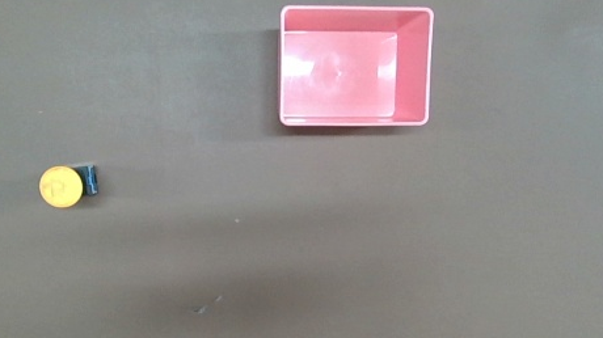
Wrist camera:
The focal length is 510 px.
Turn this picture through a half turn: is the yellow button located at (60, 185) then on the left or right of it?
Right

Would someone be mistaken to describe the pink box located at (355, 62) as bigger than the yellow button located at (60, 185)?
No

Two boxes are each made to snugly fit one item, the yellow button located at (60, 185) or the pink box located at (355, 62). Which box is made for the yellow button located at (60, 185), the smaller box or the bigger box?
The smaller box

